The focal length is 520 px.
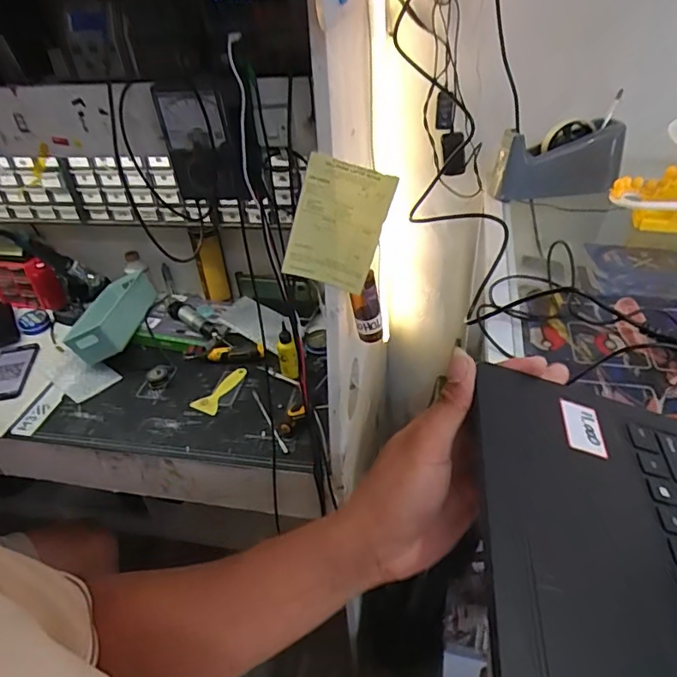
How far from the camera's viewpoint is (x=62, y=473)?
914mm

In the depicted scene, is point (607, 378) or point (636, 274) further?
point (636, 274)

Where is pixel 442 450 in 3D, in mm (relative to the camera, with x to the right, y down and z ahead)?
(63, 67, 315)

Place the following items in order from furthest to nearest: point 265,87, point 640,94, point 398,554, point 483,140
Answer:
1. point 483,140
2. point 640,94
3. point 265,87
4. point 398,554

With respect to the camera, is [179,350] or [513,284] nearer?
[513,284]

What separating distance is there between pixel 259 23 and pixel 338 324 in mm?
349

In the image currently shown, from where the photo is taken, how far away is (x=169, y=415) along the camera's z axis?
0.903 m

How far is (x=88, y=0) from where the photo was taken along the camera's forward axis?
558 millimetres

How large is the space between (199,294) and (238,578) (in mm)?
889

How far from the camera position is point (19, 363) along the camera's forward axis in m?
0.999

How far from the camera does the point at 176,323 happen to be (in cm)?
105.0

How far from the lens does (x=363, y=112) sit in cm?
67.1

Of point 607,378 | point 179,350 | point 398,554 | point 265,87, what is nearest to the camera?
point 398,554

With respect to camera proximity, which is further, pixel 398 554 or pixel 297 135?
pixel 297 135

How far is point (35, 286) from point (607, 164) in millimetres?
1116

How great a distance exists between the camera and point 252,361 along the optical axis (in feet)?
3.288

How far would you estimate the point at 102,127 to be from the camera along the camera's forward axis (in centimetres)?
65.4

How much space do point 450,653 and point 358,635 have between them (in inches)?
10.37

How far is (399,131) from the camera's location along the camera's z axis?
3.007 ft

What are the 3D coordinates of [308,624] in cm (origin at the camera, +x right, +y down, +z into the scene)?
(-1.9, 18.6, 34.1)

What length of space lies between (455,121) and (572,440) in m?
0.738

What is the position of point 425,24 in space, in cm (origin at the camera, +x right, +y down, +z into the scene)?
(14.0, -50.7, 84.4)

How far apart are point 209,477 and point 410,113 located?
0.700 metres
